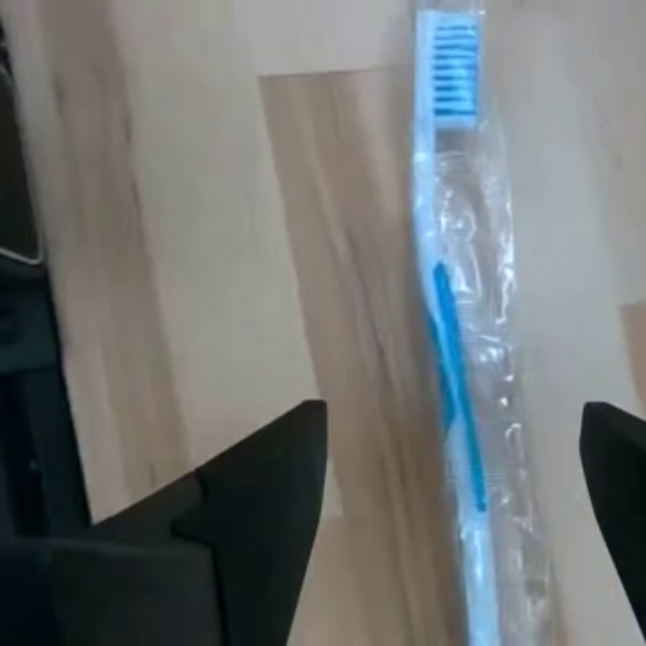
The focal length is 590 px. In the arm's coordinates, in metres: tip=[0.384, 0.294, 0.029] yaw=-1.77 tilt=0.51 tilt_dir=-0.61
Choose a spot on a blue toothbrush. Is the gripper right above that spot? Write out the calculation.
Blue toothbrush: at (454, 341)
Where the gripper would land: (411, 416)
Error right in the picture ≈ 0.010 m
Error up in the picture ≈ 0.018 m
Picture right, in the arm's axes = (cos(yaw), sin(yaw)) = (cos(-1.77), sin(-1.77)) = (-0.198, -0.980)
Picture up, in the arm's axes = (-sin(yaw), cos(yaw)) = (0.980, -0.198)
Move = error right × picture right + error up × picture up = 0.010 × (-0.198, -0.980) + 0.018 × (0.980, -0.198) = (0.016, -0.013) m
Goal = tip + move = (0.384, 0.294) + (0.016, -0.013) = (0.400, 0.281) m
Length of the move = √(0.016² + (-0.013)²) = 0.021 m
Lined up (within 0.02 m)? 0.021 ≥ 0.02, so no
